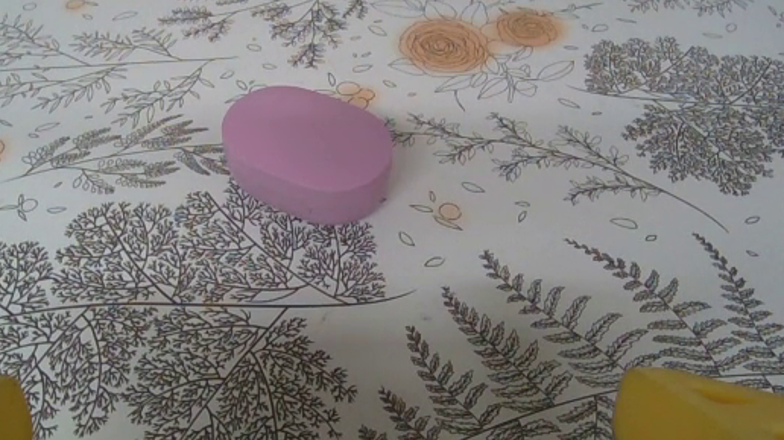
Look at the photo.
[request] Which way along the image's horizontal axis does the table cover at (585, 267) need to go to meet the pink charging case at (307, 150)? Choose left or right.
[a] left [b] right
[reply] [a] left
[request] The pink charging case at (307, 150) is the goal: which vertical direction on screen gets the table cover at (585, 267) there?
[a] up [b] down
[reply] [a] up
